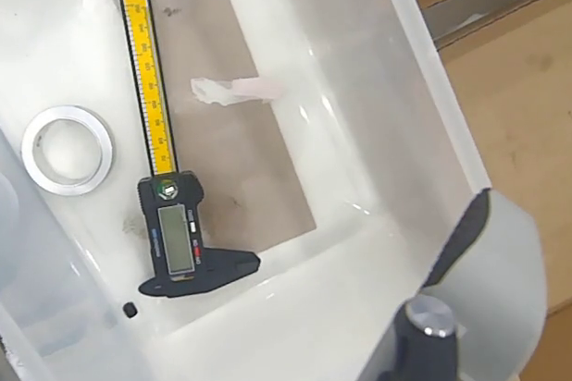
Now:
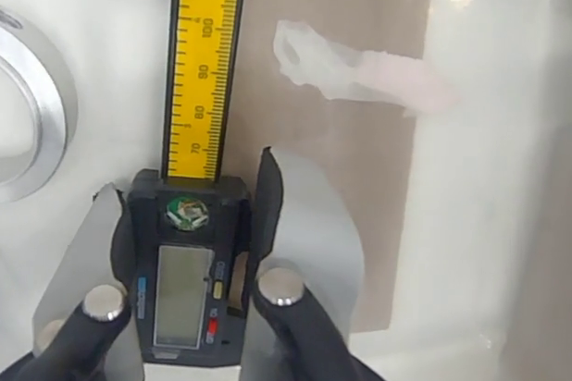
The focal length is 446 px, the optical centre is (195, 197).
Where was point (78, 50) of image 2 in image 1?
[111, 115]
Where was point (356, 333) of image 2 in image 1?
[299, 236]
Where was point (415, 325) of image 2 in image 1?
[332, 222]
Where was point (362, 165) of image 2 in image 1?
[255, 133]
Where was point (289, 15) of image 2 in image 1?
[194, 76]
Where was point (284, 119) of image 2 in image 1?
[209, 120]
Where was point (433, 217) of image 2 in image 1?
[305, 151]
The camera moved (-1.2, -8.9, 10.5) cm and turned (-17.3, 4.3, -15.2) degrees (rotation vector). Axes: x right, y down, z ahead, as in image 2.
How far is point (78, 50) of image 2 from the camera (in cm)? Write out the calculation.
Match in image 1: (111, 115)
Lens distortion: small
With the camera's turn undone = (111, 115) rotated by (17.3, -4.3, 15.2) degrees = (111, -66)
Shift in y = -66 − 50 = -116 px
Pixels from centre = -66 − 197 = -263 px
Depth = (focal length × move down − pixels from centre × move ahead) / shift = (446 × (-8.9) − (-263) × 10.5) / (-116) = (-3969.4 − (-2761.5)) / (-116) = -1207.9 / (-116) = 10.4 cm
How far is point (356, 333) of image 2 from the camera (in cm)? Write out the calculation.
Match in image 1: (299, 236)
Lens distortion: small
With the camera's turn undone = (299, 236) rotated by (17.3, -4.3, 15.2) degrees = (269, 123)
Shift in y = 123 − 333 = -210 px
Pixels from centre = 123 − 197 = -74 px
Depth = (focal length × move down − pixels from centre × move ahead) / shift = (446 × (-8.9) − (-74) × 10.5) / (-210) = (-3969.4 − (-777)) / (-210) = -3192.4 / (-210) = 15.2 cm
